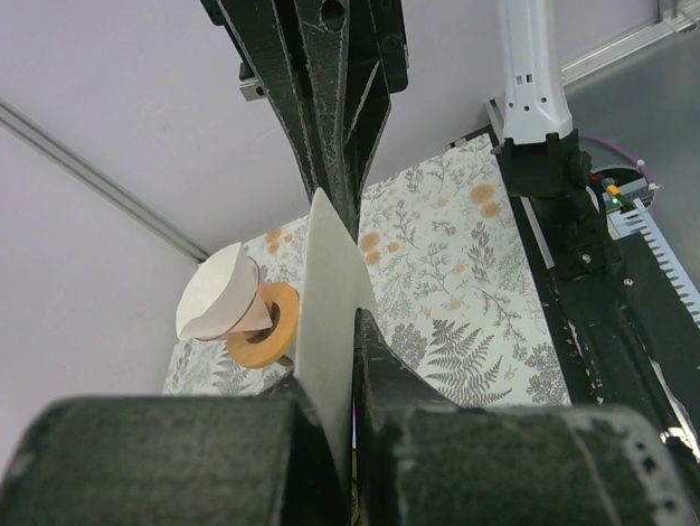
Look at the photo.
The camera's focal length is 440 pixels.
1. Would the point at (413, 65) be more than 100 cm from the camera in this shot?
Nope
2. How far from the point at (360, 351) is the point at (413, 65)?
About 73.0 cm.
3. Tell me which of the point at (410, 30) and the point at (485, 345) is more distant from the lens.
the point at (410, 30)
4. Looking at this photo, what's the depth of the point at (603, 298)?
Its depth is about 48.9 cm.
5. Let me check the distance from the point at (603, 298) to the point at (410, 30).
Around 49.6 cm.
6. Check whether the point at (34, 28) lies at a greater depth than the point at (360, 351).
Yep
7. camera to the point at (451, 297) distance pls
The depth is 60.7 cm.
